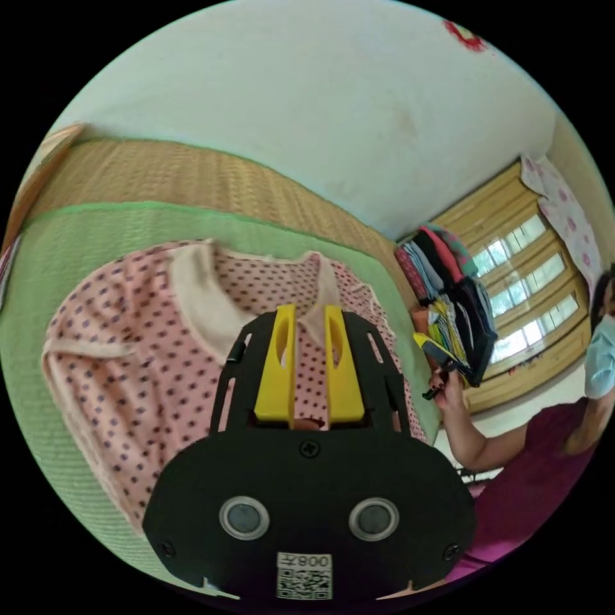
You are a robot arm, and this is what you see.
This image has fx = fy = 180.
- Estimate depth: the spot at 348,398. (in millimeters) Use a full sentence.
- The depth of the spot at 348,398 is 68 mm.
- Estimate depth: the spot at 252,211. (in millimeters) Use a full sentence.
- The depth of the spot at 252,211 is 381 mm.
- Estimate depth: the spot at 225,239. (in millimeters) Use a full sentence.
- The depth of the spot at 225,239 is 298 mm.
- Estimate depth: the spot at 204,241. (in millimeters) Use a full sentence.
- The depth of the spot at 204,241 is 251 mm.
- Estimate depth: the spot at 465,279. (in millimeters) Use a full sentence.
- The depth of the spot at 465,279 is 920 mm.
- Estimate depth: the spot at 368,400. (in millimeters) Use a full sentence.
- The depth of the spot at 368,400 is 67 mm.
